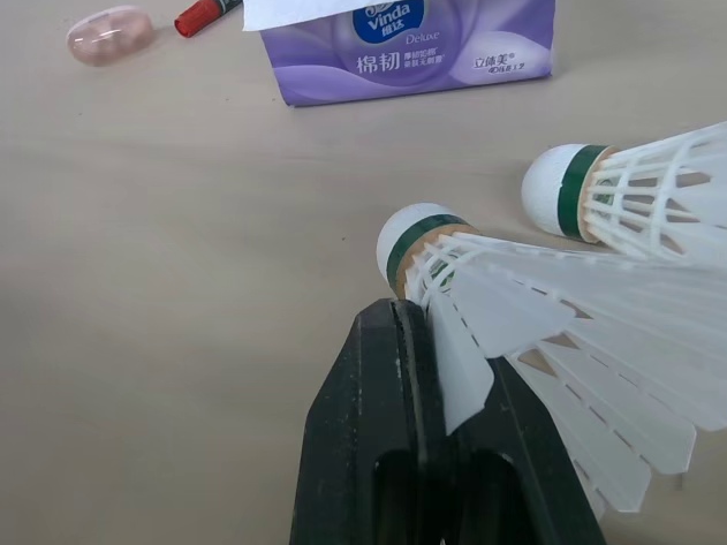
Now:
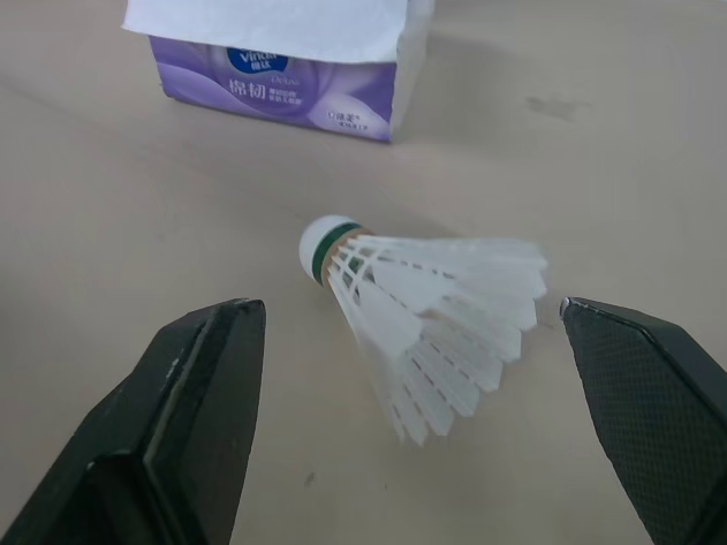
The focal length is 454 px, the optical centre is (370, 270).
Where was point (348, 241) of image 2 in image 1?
[608, 162]
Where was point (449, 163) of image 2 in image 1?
[641, 72]
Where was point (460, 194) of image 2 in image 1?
[678, 98]
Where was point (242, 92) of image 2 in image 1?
[373, 69]
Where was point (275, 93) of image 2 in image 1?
[412, 57]
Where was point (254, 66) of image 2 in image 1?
[384, 31]
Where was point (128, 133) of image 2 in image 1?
[261, 151]
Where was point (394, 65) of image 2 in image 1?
out of view
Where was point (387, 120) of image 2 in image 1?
[548, 46]
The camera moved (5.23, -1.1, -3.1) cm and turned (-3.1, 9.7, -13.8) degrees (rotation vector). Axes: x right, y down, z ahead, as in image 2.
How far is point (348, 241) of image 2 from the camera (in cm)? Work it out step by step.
Same point in image 1: (608, 162)
Lens distortion: small
Corrected for the turn = (608, 162) rotated by (3.1, -9.7, 13.8) degrees = (540, 192)
Disparity in x = 540 - 348 = 192 px
Pixels from centre = 540 - 370 = 170 px
Depth = (focal length × move right - pixels from centre × move ahead) / disparity = (454 × 5.23 - 170 × (-3.1)) / 192 = (2374.42 - (-527)) / 192 = 2901.42 / 192 = 15.1 cm
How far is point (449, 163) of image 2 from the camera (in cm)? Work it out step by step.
Same point in image 1: (641, 72)
Lens distortion: small
Corrected for the turn = (641, 72) rotated by (3.1, -9.7, 13.8) degrees = (588, 119)
Disparity in x = 588 - 449 = 139 px
Pixels from centre = 588 - 370 = 218 px
Depth = (focal length × move right - pixels from centre × move ahead) / disparity = (454 × 5.23 - 218 × (-3.1)) / 139 = (2374.42 - (-675.8)) / 139 = 3050.22 / 139 = 21.9 cm
